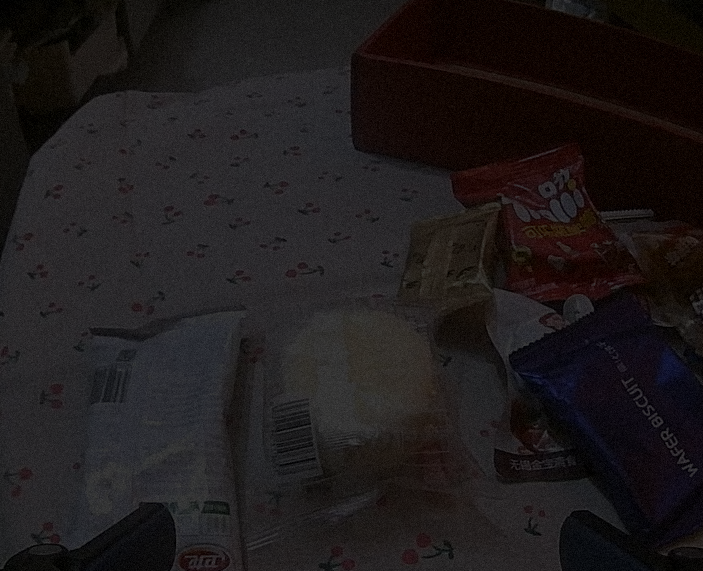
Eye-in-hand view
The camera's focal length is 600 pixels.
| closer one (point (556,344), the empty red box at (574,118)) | Point (556,344) |
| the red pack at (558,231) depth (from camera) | 289 mm |
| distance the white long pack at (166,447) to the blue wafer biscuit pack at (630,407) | 180 mm |
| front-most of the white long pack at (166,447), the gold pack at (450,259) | The white long pack |
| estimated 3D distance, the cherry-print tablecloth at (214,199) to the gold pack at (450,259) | 149 mm |
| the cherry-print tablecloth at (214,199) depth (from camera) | 345 mm |
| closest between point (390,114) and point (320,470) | Point (320,470) |
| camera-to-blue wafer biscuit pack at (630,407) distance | 218 mm |
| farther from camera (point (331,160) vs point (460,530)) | Point (331,160) |
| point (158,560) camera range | 119 mm |
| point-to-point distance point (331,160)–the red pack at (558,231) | 153 mm |
